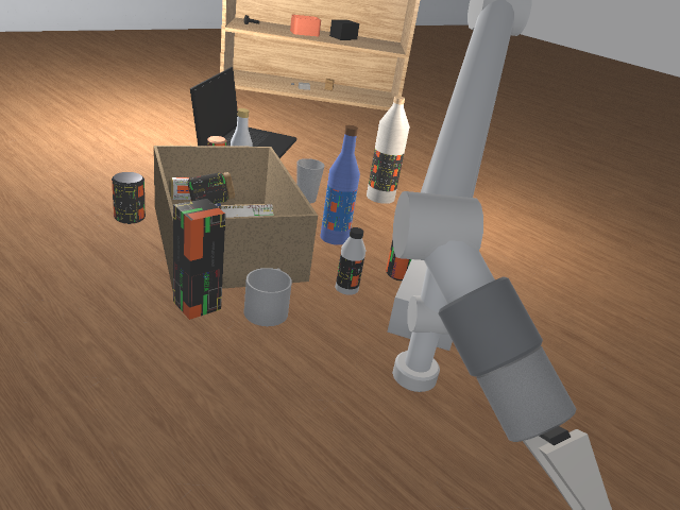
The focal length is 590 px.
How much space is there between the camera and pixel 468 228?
0.53 meters

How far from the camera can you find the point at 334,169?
1431mm

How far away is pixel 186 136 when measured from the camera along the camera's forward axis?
2.02m

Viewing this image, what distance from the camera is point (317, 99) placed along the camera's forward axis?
8.617ft

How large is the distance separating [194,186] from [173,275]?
0.790 feet

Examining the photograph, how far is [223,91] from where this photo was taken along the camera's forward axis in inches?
78.95

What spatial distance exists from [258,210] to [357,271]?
0.30 metres

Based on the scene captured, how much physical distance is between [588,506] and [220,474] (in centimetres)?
57.1

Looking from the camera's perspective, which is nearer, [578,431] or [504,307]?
[578,431]

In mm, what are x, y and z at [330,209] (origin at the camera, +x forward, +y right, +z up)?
(1472, -22, 113)

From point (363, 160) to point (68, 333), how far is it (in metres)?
1.23

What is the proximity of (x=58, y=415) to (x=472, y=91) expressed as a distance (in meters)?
0.77

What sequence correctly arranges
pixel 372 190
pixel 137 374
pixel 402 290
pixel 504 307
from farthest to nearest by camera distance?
pixel 372 190
pixel 402 290
pixel 137 374
pixel 504 307

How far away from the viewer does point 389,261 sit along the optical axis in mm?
1399

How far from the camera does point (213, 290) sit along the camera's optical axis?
1.17 m

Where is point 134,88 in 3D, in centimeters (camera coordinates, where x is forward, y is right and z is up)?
(239.7, -83.2, 67.3)

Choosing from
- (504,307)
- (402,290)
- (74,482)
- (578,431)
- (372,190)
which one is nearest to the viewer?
(578,431)

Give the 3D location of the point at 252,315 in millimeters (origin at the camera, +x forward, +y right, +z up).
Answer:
(1179, -175, -120)

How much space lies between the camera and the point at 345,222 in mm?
1489

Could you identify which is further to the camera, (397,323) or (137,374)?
(397,323)

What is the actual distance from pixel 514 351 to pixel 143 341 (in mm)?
790

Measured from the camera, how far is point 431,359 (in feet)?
3.52
